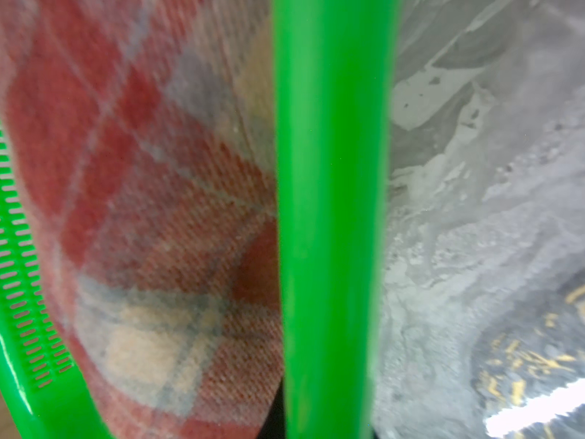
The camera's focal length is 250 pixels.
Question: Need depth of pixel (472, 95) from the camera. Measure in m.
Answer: 0.090 meters

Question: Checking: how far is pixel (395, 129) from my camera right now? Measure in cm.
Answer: 11.3 centimeters

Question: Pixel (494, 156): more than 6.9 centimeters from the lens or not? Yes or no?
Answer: Yes

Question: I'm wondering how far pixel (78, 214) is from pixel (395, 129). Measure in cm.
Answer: 11.8 centimeters

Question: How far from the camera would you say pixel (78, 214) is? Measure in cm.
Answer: 6.3 centimeters

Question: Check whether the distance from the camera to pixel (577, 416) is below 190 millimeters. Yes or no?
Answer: Yes

